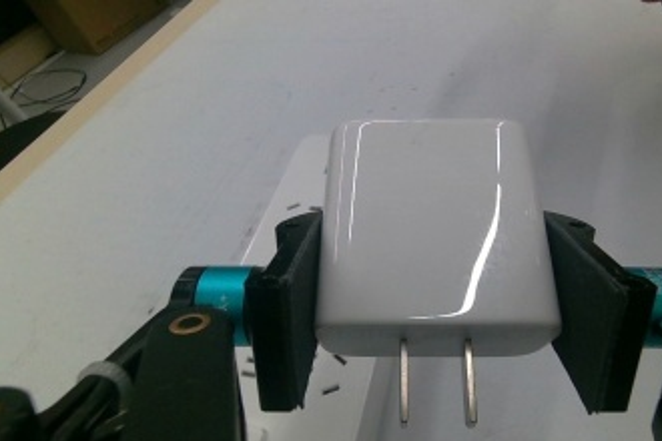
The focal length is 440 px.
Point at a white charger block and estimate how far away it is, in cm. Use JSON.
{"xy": [436, 275], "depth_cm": 7.8}
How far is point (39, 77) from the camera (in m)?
2.104
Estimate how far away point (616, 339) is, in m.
0.064
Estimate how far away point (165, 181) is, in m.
0.339
